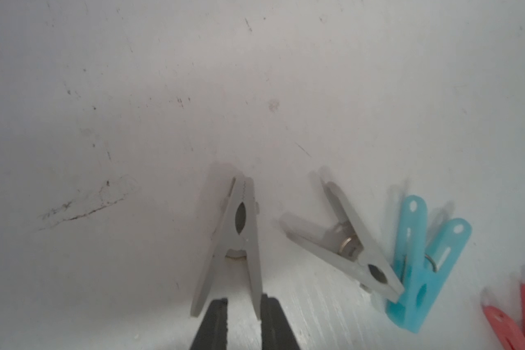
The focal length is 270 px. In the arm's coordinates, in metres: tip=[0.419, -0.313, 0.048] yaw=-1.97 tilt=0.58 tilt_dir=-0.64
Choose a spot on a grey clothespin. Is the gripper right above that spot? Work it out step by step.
Grey clothespin: at (235, 239)
Going straight down, the gripper lands at: (220, 275)
Error right in the picture ≈ 0.007 m
Error up in the picture ≈ 0.014 m
Picture right, in the arm's axes = (cos(yaw), sin(yaw)) = (cos(-1.97), sin(-1.97)) = (-0.389, -0.921)
Picture up, in the arm's axes = (-sin(yaw), cos(yaw)) = (0.921, -0.389)
Move = error right × picture right + error up × picture up = 0.007 × (-0.389, -0.921) + 0.014 × (0.921, -0.389) = (0.010, -0.012) m
New position = tip + move = (0.419, -0.313) + (0.010, -0.012) = (0.429, -0.325) m
Distance to move = √(0.010² + (-0.012)²) = 0.016 m
Lined up (within 0.02 m)? 0.016 < 0.02, so yes
